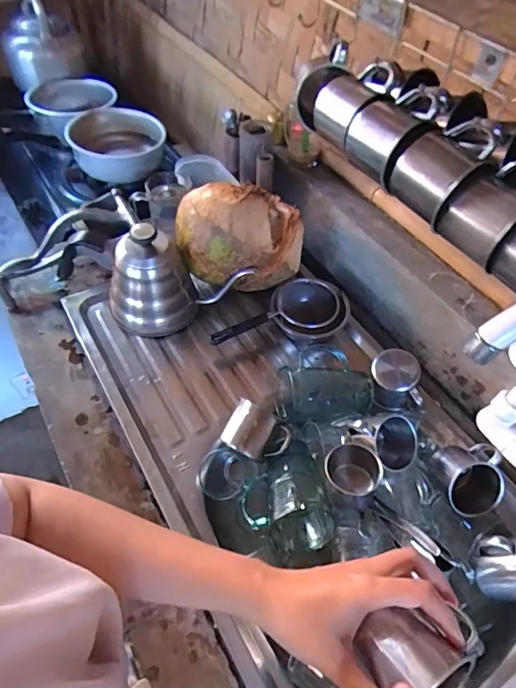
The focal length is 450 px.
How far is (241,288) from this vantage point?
741 mm

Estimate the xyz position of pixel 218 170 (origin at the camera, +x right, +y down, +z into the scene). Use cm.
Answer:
(-7.9, -35.0, 90.2)

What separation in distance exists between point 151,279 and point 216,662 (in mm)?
464

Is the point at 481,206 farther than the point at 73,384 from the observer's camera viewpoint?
No

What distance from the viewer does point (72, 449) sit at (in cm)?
57.9

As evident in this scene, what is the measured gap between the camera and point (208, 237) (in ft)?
2.113

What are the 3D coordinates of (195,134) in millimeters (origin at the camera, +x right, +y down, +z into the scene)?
(-163, -546, 1171)

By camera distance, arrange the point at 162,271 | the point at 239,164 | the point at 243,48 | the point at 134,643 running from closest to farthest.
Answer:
1. the point at 134,643
2. the point at 162,271
3. the point at 239,164
4. the point at 243,48

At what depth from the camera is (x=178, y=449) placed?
0.590m

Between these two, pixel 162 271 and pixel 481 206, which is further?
pixel 162 271

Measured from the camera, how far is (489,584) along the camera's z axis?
0.499 m

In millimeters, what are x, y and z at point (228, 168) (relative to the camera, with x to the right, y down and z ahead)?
(-60, -353, 902)

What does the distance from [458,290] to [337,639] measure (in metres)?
0.503

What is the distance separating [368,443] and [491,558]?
0.185 m

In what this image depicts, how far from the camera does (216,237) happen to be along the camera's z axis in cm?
64.0

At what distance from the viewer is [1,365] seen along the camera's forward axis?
1.412 meters

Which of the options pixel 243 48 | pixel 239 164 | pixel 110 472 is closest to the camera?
pixel 110 472

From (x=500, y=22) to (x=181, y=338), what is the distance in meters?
0.551

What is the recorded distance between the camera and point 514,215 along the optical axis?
34.7cm

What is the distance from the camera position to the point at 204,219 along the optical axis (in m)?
0.638

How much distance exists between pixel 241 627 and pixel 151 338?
417mm

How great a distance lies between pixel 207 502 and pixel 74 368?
0.280 metres
